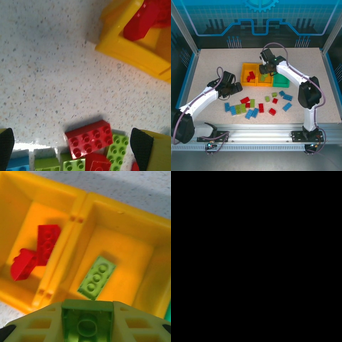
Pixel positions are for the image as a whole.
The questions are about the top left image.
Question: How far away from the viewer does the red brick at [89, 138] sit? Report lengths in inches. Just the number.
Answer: 7.3

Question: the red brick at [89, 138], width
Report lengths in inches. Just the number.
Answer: 1.4

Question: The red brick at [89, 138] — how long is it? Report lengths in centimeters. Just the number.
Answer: 6.3

